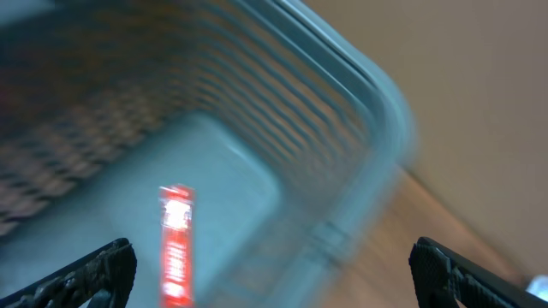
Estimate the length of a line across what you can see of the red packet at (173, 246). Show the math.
Physical size ≈ 3.8 cm
Edge pixels: (162, 246), (191, 246)
Apparent size = 191 - 162 = 29 px
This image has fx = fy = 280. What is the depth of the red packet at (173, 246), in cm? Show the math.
Distance = focal length * physical size / apparent size = 280 * 3.8 / 29 = 36.7 cm
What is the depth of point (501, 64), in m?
0.36
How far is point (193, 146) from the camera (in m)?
0.44
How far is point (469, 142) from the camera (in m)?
0.46
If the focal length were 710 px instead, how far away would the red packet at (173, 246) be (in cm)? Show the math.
Distance = focal length * physical size / apparent size = 710 * 3.8 / 29 = 93.0 cm
